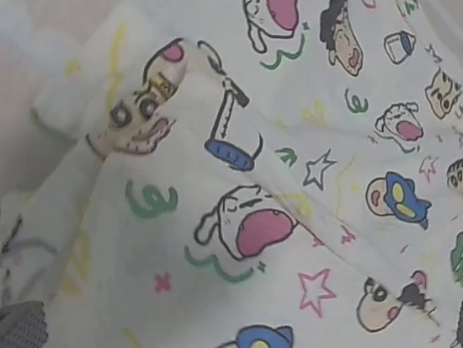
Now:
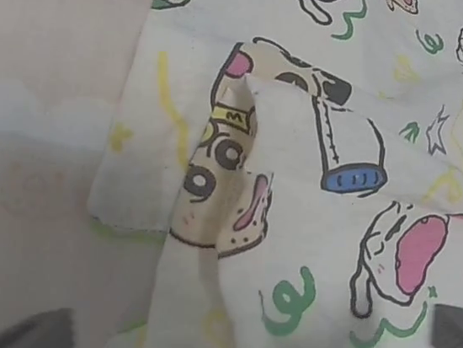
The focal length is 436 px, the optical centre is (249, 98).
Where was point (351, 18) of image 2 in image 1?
[282, 56]
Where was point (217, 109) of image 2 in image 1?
[156, 77]
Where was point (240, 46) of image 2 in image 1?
[179, 41]
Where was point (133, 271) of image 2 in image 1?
[43, 155]
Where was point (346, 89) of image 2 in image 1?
[243, 102]
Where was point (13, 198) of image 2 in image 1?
out of view
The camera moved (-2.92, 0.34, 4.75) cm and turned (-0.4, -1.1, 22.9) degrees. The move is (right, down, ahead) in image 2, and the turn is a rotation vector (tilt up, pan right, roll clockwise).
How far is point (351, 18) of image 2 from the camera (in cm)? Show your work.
In image 1: (282, 56)
Lens distortion: small
Corrected for the turn = (282, 56) rotated by (0.4, 1.1, -22.9) degrees = (271, 42)
Disparity in x = 271 - 351 = -80 px
Pixels from centre = 271 - 249 = 22 px
Depth = (focal length * move right - pixels from centre * move ahead) / disparity = (436 * (-2.92) - 22 * 4.75) / (-80) = (-1273.12 - 104.5) / (-80) = -1377.62 / (-80) = 17.2 cm
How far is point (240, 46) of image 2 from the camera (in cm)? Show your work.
In image 1: (179, 41)
Lens distortion: small
Corrected for the turn = (179, 41) rotated by (0.4, 1.1, -22.9) degrees = (170, 68)
Disparity in x = 170 - 240 = -70 px
Pixels from centre = 170 - 249 = -79 px
Depth = (focal length * move right - pixels from centre * move ahead) / disparity = (436 * (-2.92) - (-79) * 4.75) / (-70) = (-1273.12 - (-375.25)) / (-70) = -897.87 / (-70) = 12.8 cm
